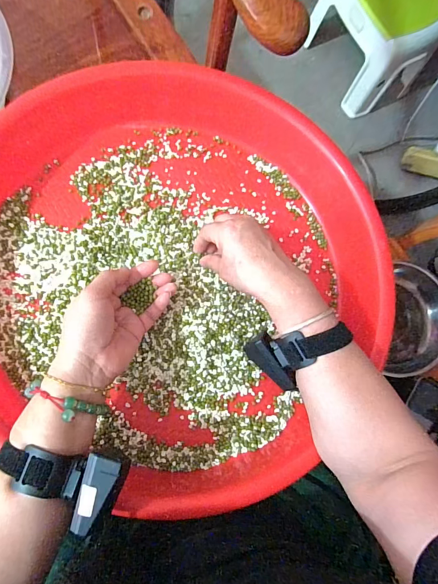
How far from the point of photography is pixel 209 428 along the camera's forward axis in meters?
0.396

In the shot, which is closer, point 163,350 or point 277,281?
point 277,281

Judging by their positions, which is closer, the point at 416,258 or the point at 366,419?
the point at 366,419

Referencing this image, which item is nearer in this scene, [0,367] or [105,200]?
[0,367]

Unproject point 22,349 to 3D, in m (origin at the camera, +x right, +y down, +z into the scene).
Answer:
(-0.231, 0.068, 0.374)

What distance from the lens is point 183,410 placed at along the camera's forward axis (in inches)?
15.50

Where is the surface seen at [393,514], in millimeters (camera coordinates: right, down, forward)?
(143, 185, 274)

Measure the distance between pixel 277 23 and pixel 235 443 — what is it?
46.5cm

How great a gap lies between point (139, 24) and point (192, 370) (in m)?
0.588

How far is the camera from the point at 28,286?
0.399 m

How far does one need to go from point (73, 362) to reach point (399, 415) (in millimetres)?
299

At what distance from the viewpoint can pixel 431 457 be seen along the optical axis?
0.303 meters

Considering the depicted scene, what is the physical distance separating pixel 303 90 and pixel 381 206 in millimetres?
414

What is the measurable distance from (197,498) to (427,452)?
22.1 centimetres

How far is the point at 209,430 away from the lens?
395mm

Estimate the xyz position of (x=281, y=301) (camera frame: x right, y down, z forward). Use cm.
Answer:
(6.0, 1.3, 35.0)

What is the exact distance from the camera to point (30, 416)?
10.42 inches

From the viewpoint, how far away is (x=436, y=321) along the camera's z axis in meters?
0.616

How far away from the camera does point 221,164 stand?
51.0cm

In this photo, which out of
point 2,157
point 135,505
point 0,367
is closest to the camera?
point 135,505

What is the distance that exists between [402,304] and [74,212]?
0.551 meters

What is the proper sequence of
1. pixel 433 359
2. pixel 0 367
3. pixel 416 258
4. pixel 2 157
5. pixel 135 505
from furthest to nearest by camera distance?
1. pixel 416 258
2. pixel 433 359
3. pixel 2 157
4. pixel 0 367
5. pixel 135 505

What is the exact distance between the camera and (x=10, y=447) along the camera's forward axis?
10.08 inches
